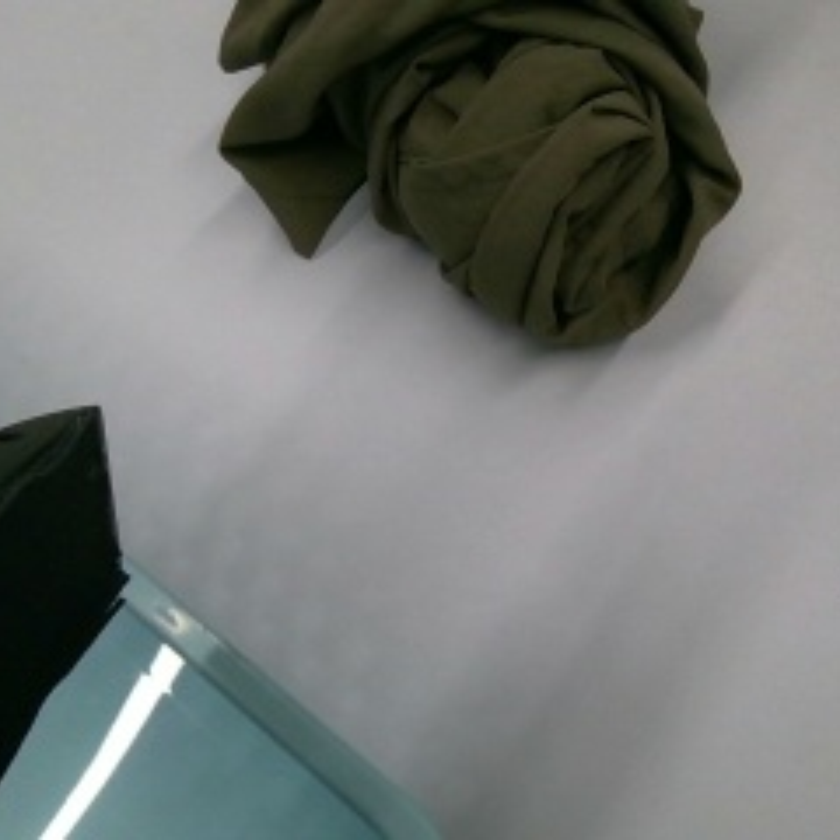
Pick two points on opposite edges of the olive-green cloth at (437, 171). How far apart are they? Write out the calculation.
True size ≈ 13.6 cm
Edge pixels: (239, 171), (733, 171)
Size in the image = 733 - 239 = 494 px
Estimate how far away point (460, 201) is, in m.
0.184
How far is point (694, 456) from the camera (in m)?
0.201
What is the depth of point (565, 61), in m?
0.171
